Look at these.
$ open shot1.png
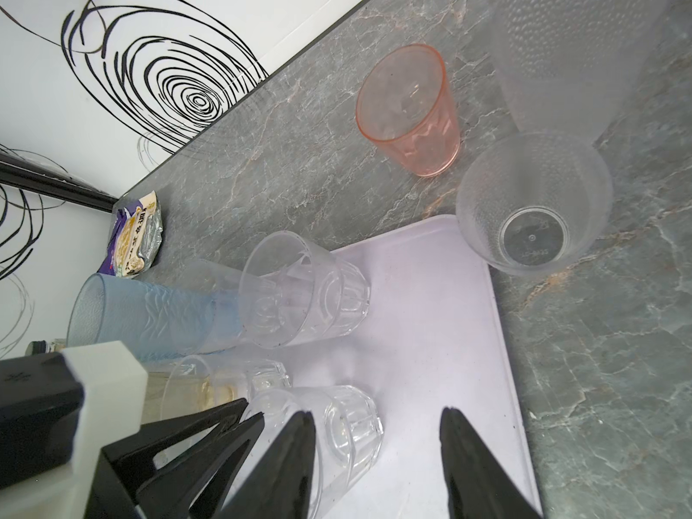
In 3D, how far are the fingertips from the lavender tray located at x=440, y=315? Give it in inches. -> 6.1 in
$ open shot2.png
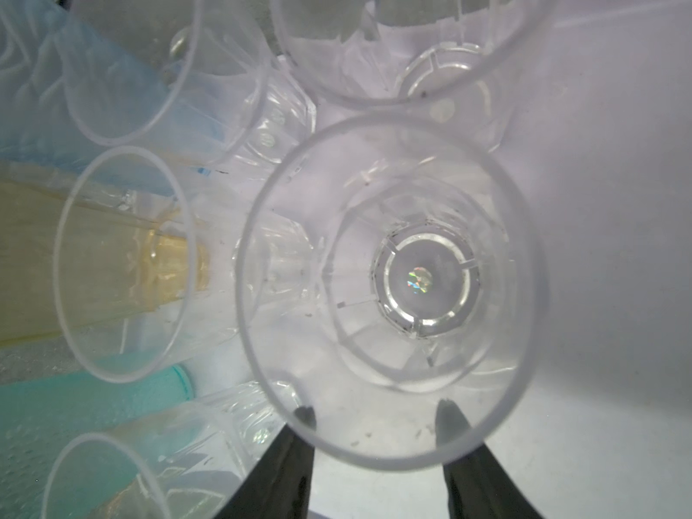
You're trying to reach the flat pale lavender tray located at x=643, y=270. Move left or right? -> Right
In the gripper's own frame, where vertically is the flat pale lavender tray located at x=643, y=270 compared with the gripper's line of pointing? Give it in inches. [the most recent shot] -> Up by 1.1 in
